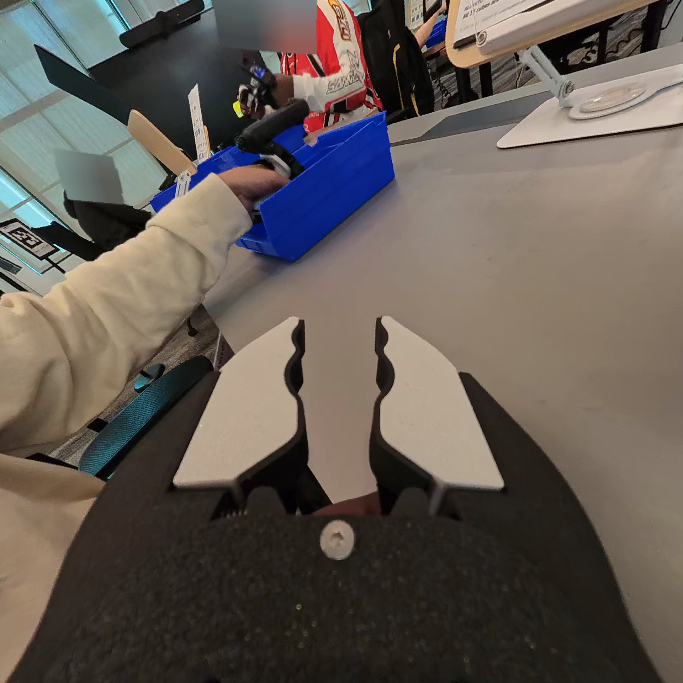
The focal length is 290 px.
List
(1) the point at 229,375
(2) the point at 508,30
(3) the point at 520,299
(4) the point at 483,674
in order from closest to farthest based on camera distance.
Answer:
(4) the point at 483,674 < (1) the point at 229,375 < (3) the point at 520,299 < (2) the point at 508,30

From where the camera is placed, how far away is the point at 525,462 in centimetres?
6.6

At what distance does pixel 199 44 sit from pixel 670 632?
4.577 metres

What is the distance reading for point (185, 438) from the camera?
71 millimetres

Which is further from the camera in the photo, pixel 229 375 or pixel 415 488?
pixel 229 375

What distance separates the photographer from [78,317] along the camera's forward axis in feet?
1.191

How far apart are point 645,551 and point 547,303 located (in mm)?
156

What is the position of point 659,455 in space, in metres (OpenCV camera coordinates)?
(0.150, 0.054, 0.135)

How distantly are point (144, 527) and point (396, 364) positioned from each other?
0.075 meters

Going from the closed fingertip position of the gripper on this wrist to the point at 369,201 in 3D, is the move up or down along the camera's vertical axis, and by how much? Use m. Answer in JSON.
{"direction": "up", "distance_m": 0.246}

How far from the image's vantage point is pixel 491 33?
32.8 cm

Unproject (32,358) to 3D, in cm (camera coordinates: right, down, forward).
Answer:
(-34.3, 1.9, 31.8)

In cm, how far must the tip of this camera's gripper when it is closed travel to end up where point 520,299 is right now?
17.0

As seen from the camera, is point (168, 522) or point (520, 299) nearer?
point (168, 522)

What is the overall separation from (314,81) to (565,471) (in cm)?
132.7

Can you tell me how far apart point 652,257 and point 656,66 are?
0.425 metres

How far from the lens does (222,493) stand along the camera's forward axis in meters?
0.060

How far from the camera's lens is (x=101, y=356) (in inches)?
14.97

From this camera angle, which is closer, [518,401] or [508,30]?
[518,401]

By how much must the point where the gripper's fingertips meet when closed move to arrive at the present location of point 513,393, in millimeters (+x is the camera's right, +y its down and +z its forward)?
(111, 43, 40)

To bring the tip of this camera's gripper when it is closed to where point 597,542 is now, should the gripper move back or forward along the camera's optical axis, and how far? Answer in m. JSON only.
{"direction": "back", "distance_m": 0.091}

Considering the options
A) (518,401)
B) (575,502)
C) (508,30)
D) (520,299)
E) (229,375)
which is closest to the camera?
(575,502)

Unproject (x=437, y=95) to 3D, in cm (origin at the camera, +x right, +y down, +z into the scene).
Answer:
(103.4, -266.2, 310.1)

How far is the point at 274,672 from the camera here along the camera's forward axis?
37mm

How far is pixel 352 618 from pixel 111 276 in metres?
0.477

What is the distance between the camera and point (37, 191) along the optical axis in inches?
143.87

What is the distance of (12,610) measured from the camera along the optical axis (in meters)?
0.177
